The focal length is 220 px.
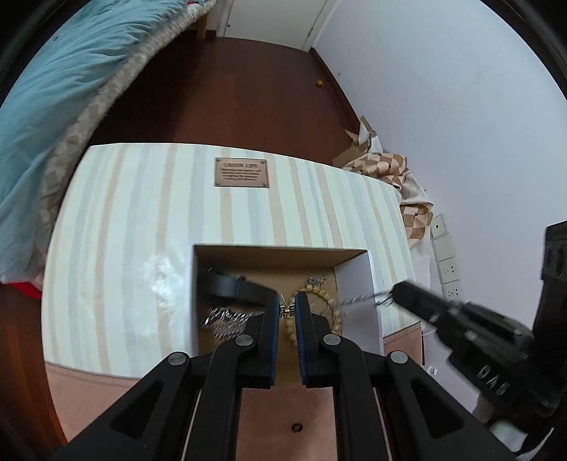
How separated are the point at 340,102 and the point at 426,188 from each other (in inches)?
36.91

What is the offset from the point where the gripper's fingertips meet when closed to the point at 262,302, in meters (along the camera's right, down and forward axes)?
(-0.021, 0.023, 0.069)

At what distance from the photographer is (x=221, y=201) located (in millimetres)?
262

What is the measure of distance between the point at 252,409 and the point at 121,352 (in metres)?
0.157

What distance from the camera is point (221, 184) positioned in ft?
0.887

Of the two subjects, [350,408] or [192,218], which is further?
[192,218]

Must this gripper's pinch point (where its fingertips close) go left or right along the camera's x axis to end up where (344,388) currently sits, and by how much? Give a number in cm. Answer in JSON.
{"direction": "right", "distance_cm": 1.9}

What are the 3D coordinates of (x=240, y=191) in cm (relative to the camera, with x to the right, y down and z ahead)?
(-5.8, -6.4, 27.6)

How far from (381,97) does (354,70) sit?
0.407 meters

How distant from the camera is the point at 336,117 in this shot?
1.205m

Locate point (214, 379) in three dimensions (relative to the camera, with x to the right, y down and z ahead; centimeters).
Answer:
(-2.2, 4.2, 5.4)

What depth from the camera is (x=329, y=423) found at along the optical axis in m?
0.202

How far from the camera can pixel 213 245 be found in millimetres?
170

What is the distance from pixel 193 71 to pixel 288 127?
0.785 m

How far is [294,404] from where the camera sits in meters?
0.203

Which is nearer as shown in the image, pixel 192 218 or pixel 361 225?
pixel 192 218

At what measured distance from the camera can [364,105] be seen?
3.470 feet

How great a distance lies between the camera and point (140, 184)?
23.2cm

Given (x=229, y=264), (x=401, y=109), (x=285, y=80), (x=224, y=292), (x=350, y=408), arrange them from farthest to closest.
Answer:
(x=285, y=80)
(x=401, y=109)
(x=229, y=264)
(x=224, y=292)
(x=350, y=408)

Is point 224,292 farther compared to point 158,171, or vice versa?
point 158,171

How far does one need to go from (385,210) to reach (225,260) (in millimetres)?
292

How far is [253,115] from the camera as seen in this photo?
97.2 cm

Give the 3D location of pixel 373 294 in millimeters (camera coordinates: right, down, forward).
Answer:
(90, 55, 204)

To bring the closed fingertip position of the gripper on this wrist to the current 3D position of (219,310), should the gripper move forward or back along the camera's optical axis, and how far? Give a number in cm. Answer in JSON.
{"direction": "forward", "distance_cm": 8.3}

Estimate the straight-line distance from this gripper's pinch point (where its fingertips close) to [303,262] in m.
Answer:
0.111

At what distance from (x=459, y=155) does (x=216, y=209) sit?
0.837 m

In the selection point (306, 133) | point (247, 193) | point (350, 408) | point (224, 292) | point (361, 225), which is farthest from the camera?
point (306, 133)
